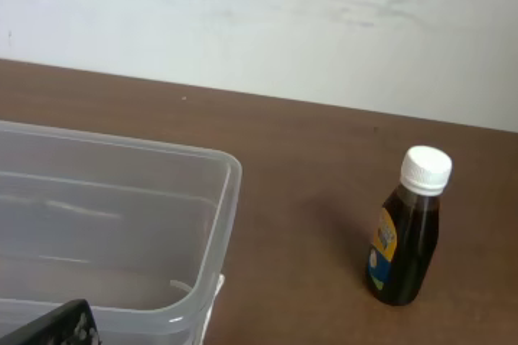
Counting only the direction the gripper points, the dark bottle is ahead of the jaw tips by 19 cm.
The along-axis distance from the fingertips to the white cap works out to 19 cm.
Relative to the jaws, the side-to-side position of the container located at (28, 218) is 19 cm left.
Relative to the jaws, the side-to-side position of the dark bottle is 5 cm right.
